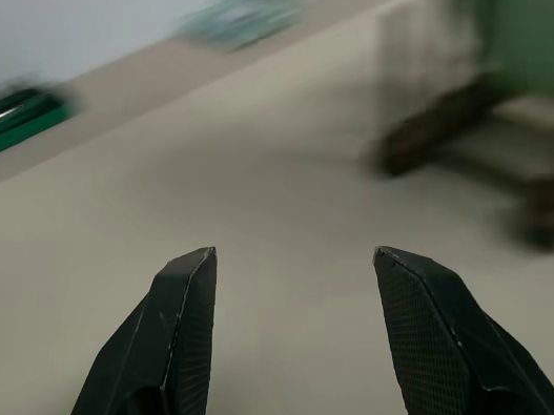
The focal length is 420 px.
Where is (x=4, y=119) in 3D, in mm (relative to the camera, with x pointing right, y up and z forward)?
(-282, 92, 417)

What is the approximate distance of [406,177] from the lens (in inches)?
10.06

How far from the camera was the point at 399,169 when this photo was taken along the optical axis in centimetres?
26.0

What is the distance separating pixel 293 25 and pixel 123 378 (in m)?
0.53

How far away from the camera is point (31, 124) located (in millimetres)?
412

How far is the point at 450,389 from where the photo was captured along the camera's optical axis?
0.212 feet

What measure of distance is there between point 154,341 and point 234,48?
0.48m

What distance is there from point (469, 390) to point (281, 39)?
485 millimetres

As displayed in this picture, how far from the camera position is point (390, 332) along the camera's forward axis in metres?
0.10

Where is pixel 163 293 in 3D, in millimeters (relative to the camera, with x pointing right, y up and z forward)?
(-20, -15, 72)

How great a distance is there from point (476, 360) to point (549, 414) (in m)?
0.01

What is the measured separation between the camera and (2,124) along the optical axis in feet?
1.35

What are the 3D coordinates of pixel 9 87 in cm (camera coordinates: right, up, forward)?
(-32.1, 14.5, 48.6)

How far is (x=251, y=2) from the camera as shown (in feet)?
1.87

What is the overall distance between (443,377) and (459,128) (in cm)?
23.5

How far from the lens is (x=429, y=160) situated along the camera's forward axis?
26.3 centimetres

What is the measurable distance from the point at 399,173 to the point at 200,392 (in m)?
0.21

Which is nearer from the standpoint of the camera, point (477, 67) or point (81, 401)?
point (81, 401)

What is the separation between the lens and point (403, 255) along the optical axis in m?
0.09
